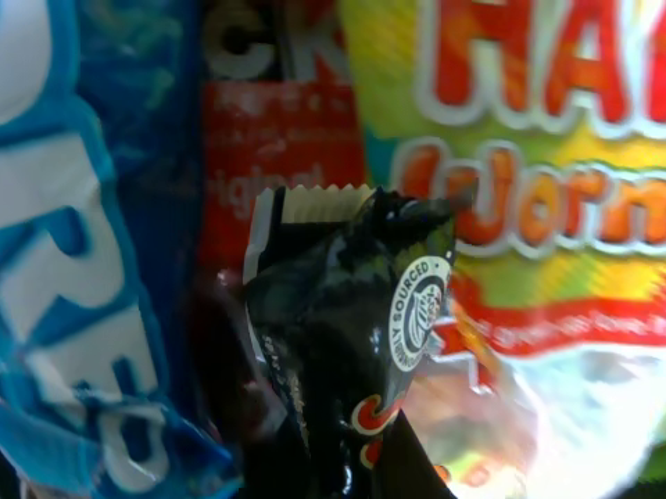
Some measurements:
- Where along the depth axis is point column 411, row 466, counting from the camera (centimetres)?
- Maybe 6.1 cm.
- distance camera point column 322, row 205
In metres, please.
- The camera is 0.082 m from point column 322, row 205.
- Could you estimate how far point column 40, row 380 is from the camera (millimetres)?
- Around 70 mm.
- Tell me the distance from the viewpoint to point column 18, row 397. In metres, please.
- Point column 18, row 397 sits about 0.070 m away.
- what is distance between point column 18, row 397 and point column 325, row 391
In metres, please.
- Approximately 0.048 m.
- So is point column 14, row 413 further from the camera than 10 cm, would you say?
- No
